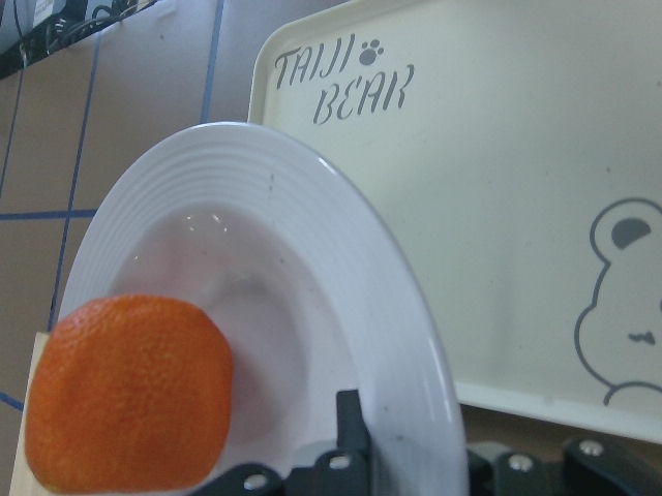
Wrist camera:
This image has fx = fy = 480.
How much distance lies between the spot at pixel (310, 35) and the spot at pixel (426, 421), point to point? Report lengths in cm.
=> 34.4 centimeters
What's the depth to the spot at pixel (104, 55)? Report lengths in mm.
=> 597 millimeters
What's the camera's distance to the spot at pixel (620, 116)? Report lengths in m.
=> 0.246 meters
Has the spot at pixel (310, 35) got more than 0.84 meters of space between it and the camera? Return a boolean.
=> false
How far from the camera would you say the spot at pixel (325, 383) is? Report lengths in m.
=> 0.164 meters
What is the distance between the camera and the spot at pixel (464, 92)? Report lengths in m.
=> 0.298 meters
